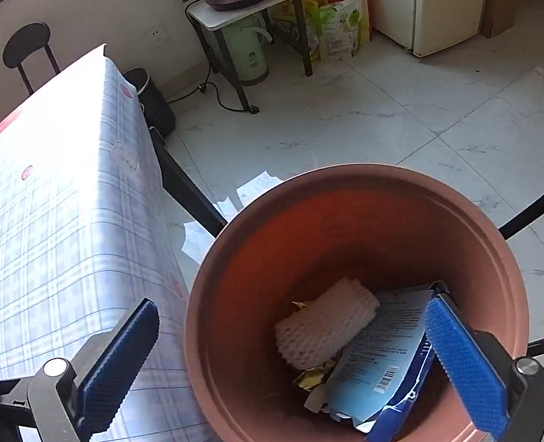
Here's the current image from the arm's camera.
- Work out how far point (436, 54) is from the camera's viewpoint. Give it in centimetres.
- 125.3 cm
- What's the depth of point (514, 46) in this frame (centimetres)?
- 119.5 cm
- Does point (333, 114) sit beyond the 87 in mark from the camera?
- No
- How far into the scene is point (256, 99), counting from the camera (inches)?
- 53.1 in
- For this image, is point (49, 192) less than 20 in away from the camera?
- Yes
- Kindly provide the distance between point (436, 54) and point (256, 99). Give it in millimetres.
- 878 mm
